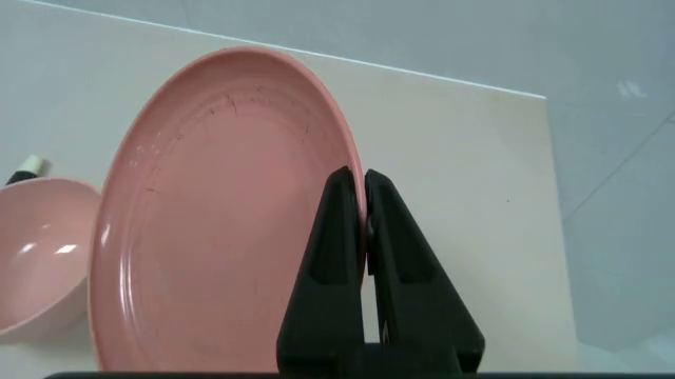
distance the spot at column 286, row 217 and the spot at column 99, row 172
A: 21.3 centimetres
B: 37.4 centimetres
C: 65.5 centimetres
B: 37.4 centimetres
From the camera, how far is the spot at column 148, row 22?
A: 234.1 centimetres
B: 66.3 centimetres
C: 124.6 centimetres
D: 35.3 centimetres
B: 66.3 centimetres
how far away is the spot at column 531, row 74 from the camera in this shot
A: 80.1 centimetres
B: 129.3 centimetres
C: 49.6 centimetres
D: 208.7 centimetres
C: 49.6 centimetres
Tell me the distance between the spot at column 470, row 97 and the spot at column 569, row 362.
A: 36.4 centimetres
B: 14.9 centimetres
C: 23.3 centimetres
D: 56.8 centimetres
A: 36.4 centimetres
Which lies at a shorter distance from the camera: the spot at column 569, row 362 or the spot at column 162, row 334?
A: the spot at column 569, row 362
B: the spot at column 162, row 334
B: the spot at column 162, row 334
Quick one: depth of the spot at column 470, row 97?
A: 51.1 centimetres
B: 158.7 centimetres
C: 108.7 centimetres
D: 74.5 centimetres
A: 51.1 centimetres
